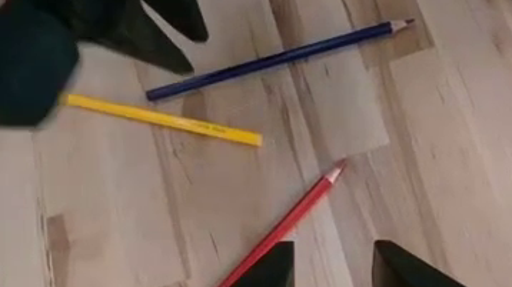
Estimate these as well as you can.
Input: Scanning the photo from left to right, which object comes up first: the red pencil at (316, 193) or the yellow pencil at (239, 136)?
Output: the yellow pencil
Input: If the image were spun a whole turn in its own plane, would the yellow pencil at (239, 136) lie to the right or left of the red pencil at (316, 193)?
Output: left
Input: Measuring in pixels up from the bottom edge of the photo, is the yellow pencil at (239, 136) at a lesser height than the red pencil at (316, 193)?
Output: no
